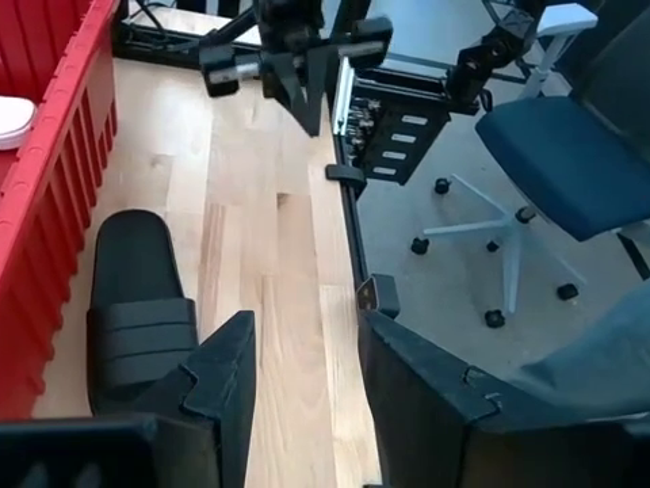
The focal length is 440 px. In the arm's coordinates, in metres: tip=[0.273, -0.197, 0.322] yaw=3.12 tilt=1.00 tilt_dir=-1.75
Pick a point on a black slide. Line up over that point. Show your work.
Black slide: at (142, 330)
Spot straight below the gripper: below the picture
Error right in the picture ≈ -0.056 m
Error up in the picture ≈ 0.119 m
Picture right, in the arm's axes = (cos(yaw), sin(yaw)) = (cos(3.12), sin(3.12)) = (-1.000, 0.022)
Picture up, in the arm's axes = (-sin(yaw), cos(yaw)) = (-0.022, -1.000)
Move = error right × picture right + error up × picture up = -0.056 × (-1.000, 0.022) + 0.119 × (-0.022, -1.000) = (0.053, -0.120) m
New position = tip + move = (0.273, -0.197) + (0.053, -0.120) = (0.326, -0.317) m
Length of the move = √(0.053² + (-0.120)²) = 0.131 m
Already lined up (within 0.02 m)? 0.131 ≥ 0.02, so no
